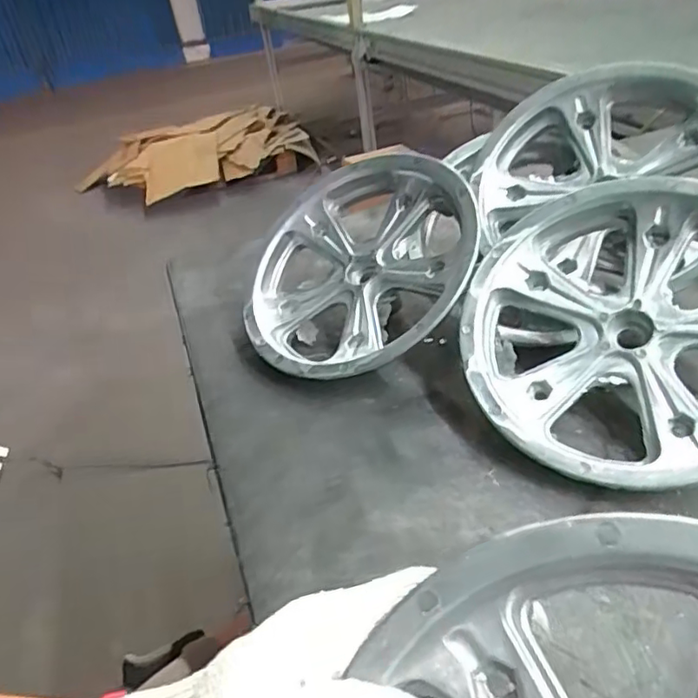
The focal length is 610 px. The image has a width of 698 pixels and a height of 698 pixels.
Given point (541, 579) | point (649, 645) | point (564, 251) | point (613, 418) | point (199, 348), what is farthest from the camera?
point (199, 348)

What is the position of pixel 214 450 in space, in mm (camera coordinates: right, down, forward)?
(-99, 74, 450)

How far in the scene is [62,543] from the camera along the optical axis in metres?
1.63

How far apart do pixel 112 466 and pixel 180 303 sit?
1081mm

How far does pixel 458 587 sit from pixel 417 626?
0.02 meters

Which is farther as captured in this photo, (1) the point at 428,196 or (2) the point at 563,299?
(1) the point at 428,196

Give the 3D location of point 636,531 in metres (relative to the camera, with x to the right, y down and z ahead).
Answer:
(0.094, 0.060, 0.200)

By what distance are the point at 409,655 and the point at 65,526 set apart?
1.65 metres

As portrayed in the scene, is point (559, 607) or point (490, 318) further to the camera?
point (490, 318)

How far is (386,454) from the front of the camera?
1.360 feet

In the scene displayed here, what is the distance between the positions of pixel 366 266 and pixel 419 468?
0.664ft

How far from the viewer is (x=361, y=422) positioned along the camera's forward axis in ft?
1.46

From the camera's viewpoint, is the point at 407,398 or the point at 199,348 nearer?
the point at 407,398

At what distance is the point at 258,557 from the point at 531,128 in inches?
16.46

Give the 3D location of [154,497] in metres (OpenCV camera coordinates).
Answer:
(-0.509, 0.389, 1.597)

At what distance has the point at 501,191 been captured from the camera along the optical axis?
0.52 meters

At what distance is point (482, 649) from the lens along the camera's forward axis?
0.21 meters

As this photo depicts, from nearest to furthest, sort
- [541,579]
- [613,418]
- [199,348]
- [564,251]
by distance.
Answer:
[541,579] → [613,418] → [564,251] → [199,348]

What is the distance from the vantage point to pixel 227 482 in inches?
16.20

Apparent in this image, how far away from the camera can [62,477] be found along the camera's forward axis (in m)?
1.59

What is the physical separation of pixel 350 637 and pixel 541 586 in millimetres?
70

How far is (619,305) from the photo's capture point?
0.42 m

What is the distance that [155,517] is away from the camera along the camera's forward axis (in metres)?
1.62
